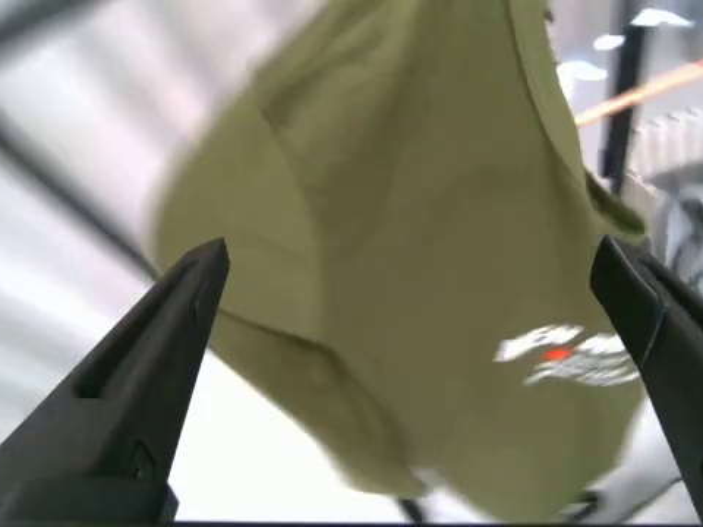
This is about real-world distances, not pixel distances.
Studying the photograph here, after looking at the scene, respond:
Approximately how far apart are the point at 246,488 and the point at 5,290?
2.565 feet

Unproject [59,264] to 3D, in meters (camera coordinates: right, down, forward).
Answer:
(-0.737, 0.002, 1.226)

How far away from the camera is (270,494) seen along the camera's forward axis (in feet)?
3.98

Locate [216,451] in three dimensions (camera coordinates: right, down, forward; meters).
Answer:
(-0.377, 0.527, 1.340)

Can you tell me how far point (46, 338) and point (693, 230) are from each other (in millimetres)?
1531

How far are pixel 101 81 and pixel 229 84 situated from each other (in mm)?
266

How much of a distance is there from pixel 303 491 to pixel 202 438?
1.199 ft

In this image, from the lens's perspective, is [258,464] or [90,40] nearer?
[90,40]

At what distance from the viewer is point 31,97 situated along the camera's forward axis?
3.189 ft

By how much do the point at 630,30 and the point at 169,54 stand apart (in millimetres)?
895

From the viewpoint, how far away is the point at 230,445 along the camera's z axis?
1334 millimetres

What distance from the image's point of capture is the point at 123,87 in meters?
1.05

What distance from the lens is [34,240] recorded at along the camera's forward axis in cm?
115.2

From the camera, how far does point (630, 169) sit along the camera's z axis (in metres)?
0.96

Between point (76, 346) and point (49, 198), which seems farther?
point (76, 346)

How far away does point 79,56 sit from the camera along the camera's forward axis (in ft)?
3.17

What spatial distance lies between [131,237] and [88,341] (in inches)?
15.40

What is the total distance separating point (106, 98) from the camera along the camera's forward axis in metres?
1.05

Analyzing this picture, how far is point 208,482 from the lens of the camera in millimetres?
1293

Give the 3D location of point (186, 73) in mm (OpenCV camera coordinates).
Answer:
(-372, -431, 1092)
